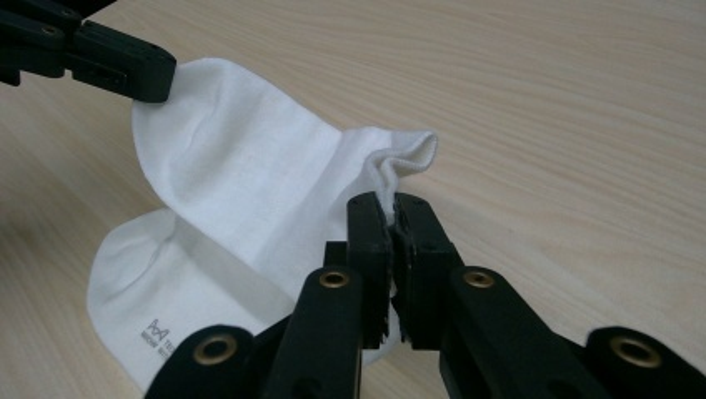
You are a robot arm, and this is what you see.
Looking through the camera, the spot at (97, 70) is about 7 inches away.
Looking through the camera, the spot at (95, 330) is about 8 inches away.
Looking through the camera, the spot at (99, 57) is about 6 inches away.
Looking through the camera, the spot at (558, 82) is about 10 inches away.
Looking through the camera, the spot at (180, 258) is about 8 inches away.
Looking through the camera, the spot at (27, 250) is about 9 inches away.
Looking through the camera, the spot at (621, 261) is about 7 inches away.
